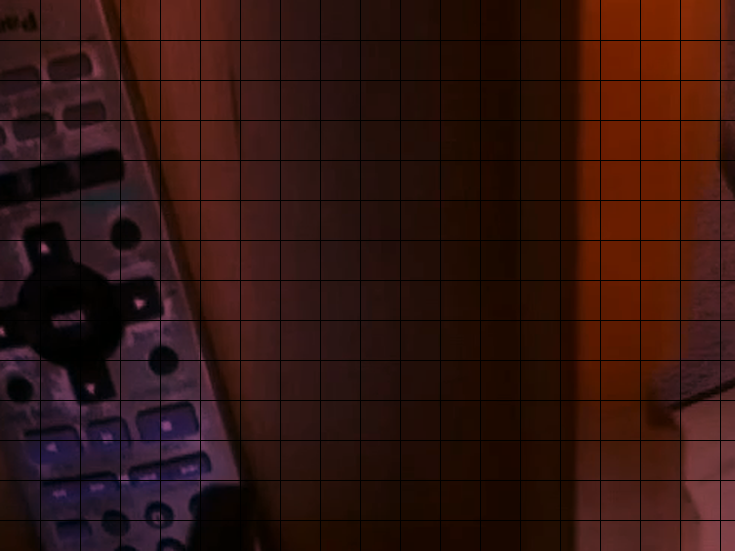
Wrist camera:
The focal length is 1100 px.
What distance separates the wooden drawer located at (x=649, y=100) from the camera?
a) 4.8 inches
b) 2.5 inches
a

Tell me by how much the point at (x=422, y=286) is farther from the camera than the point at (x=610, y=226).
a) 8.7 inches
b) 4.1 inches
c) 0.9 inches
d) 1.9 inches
b

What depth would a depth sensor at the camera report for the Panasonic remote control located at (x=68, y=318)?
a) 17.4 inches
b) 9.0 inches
b

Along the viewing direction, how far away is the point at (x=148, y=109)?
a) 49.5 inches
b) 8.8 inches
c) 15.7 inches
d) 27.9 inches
b

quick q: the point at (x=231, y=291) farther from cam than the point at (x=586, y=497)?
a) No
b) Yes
b

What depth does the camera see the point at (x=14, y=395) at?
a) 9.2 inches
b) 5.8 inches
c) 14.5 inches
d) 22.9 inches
a

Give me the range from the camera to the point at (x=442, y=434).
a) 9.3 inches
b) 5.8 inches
a

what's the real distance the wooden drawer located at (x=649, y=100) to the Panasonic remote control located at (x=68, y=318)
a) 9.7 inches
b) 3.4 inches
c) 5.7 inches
c

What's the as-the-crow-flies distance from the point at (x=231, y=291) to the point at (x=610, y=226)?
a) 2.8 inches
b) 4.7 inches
b

